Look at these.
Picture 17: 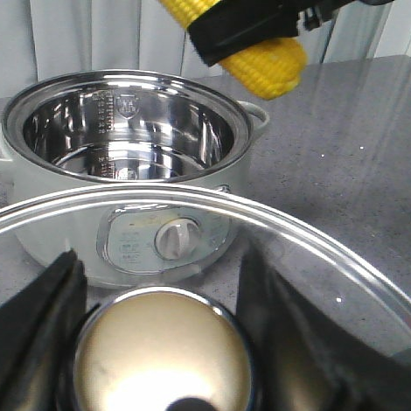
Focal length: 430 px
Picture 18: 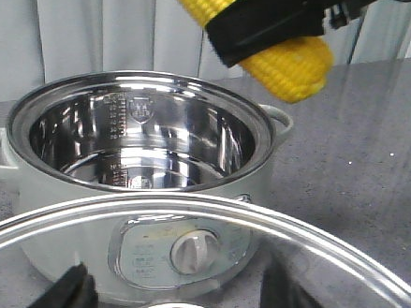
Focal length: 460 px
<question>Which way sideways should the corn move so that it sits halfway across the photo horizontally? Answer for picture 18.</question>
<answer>Left.</answer>
